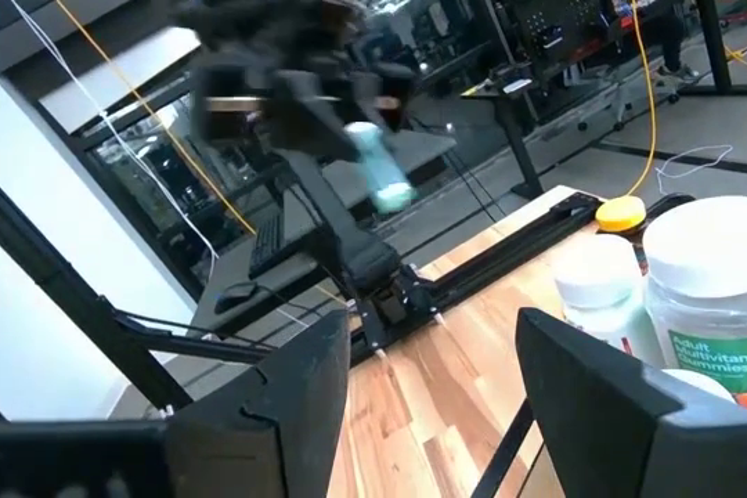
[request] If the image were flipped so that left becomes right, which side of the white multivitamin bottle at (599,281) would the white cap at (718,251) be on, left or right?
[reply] left
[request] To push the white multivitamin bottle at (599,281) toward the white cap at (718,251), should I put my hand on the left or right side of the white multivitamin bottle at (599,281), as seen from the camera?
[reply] left
